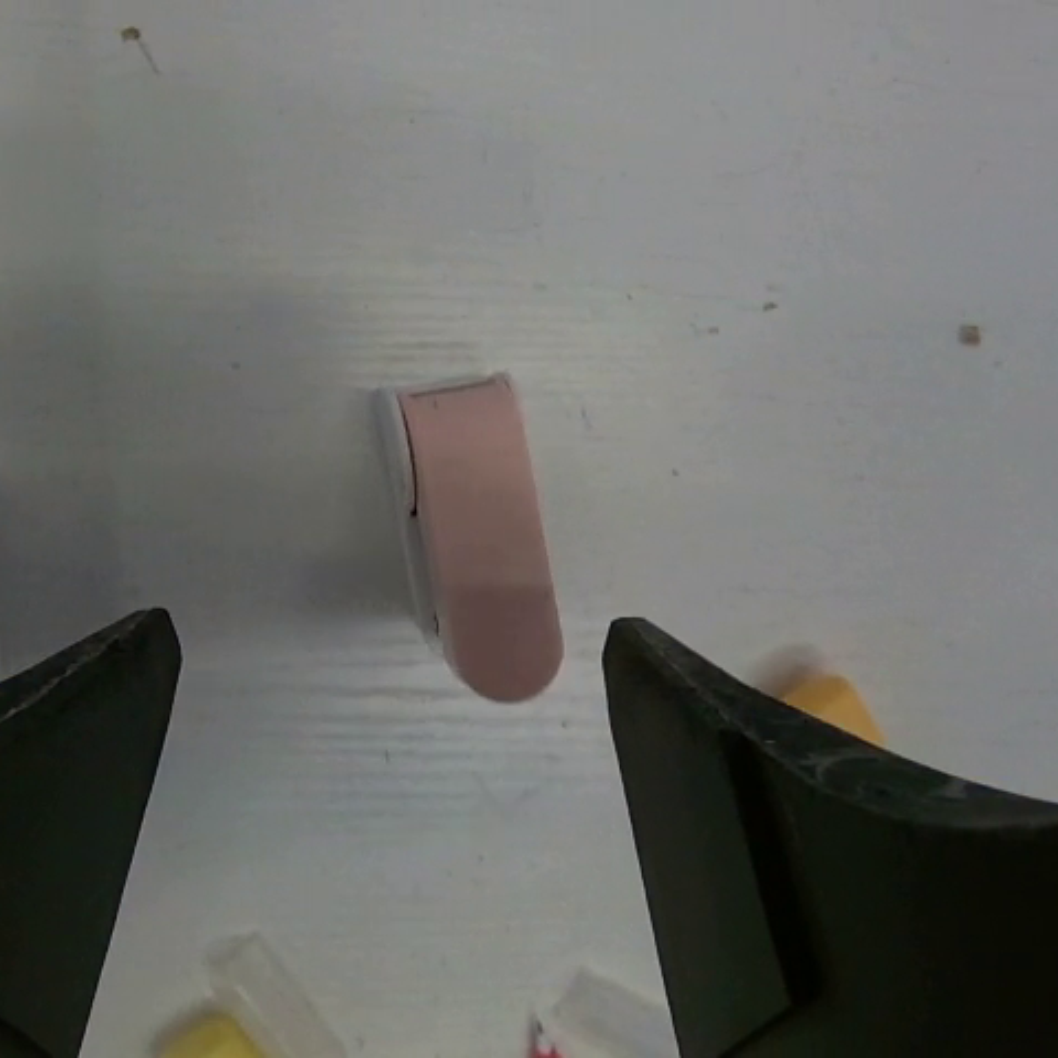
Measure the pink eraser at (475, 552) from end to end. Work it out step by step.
Real size: about 6.5 cm
Endpoints: (442, 384), (505, 701)
Size in the image = sqrt((505 - 442)^2 + (701 - 384)^2) = 323 px
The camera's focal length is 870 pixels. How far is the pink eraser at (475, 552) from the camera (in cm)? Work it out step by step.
Distance = focal length * real size / size in the image = 870 * 6.5 / 323 = 17.5 cm
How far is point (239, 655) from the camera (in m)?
0.200
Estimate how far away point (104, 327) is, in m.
0.183
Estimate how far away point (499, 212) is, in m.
0.192
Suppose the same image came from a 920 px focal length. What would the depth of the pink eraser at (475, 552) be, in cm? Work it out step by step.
Distance = focal length * real size / size in the image = 920 * 6.5 / 323 = 18.5 cm
